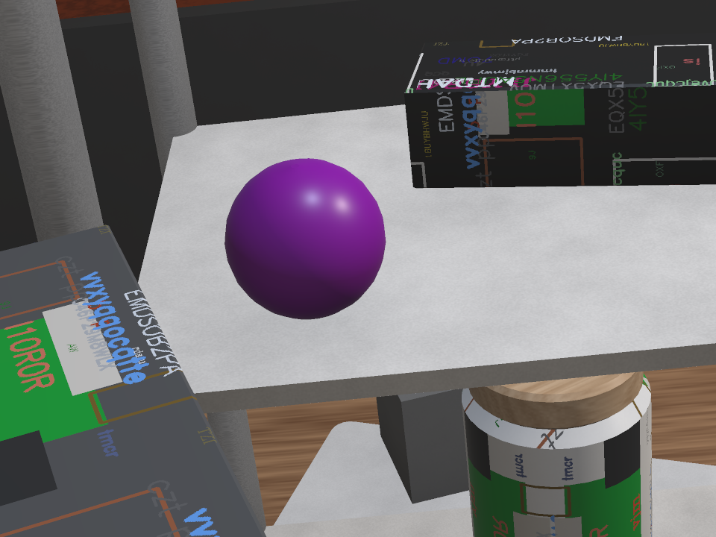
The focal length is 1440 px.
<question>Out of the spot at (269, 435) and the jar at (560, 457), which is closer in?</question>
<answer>jar at (560, 457)</answer>
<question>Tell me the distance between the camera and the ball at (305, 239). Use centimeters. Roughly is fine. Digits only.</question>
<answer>40</answer>
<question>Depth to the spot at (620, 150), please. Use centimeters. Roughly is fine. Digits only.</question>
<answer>47</answer>
